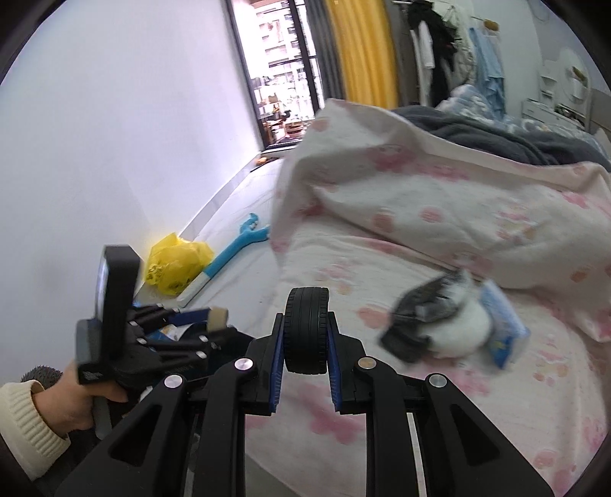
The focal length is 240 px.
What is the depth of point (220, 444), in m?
0.041
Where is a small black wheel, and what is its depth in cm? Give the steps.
Position in the image: (306, 321)
Edge pixels: (283, 329), (327, 331)
Size in pixels = sqrt((327 - 283)^2 + (331 - 329)^2) = 44 px
True size ≈ 2.0 cm
Distance from the camera = focal length * true size / size in pixels = 240 * 2.0 / 44 = 10.9 cm
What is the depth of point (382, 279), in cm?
25.4
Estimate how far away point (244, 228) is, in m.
1.200
